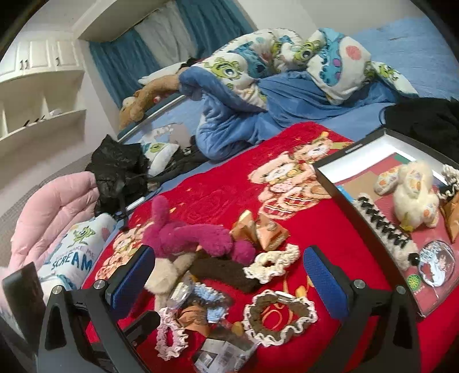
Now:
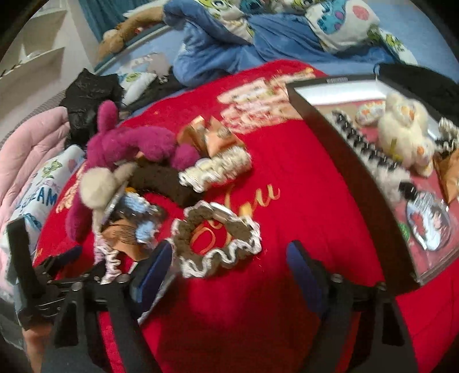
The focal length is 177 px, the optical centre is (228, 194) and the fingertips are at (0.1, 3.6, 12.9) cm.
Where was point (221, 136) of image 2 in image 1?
[270, 229]
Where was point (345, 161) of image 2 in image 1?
[371, 240]
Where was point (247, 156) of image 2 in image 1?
[298, 250]
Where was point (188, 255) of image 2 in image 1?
[265, 332]
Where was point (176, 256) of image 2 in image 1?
[256, 334]
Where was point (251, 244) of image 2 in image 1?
[310, 317]
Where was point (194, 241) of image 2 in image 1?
[264, 320]
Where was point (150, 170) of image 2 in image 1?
[213, 264]
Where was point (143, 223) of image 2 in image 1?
[215, 309]
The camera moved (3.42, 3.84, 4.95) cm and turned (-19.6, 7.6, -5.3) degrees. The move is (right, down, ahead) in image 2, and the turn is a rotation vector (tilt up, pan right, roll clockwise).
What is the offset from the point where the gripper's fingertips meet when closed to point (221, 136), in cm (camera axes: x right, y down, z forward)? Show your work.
In image 1: (270, 229)
Lens distortion: too large to triangulate
Estimated depth ≈ 20.7 cm
Right of the camera ≈ -0.8 cm
Down from the camera ≈ -7.1 cm
From the fingertips = (right, down, depth) − fingertips = (-0.8, -7.1, 20.7) − (0.1, 3.6, 12.9) = (-0.9, -10.7, 7.8) cm
Would closing now pinch that exact spot? no
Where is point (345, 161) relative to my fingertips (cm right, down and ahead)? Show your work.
In image 1: (371, 240)
Lens distortion: too large to triangulate
Estimated depth ≈ 12.7 cm
Right of the camera ≈ 10.2 cm
Down from the camera ≈ -2.9 cm
From the fingertips = (right, down, depth) − fingertips = (10.2, -2.9, 12.7) − (0.1, 3.6, 12.9) = (10.1, -6.5, -0.2) cm
Would closing now pinch that exact spot? no
